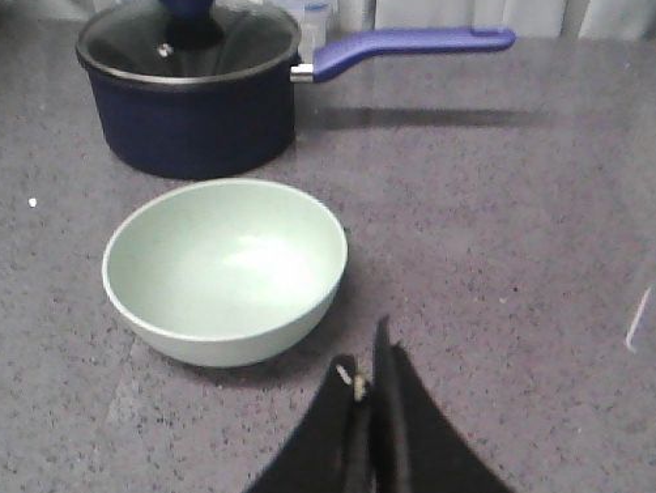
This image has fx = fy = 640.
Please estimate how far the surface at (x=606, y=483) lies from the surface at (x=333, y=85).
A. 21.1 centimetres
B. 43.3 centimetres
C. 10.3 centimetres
B
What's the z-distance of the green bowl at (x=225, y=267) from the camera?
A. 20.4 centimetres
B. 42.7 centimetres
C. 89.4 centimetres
B
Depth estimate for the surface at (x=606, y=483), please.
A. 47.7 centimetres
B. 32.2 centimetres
B
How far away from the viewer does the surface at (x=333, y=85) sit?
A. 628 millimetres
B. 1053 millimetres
A
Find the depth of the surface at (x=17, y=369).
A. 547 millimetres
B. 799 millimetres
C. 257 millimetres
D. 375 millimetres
D
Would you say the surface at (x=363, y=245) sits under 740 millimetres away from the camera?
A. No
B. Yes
B
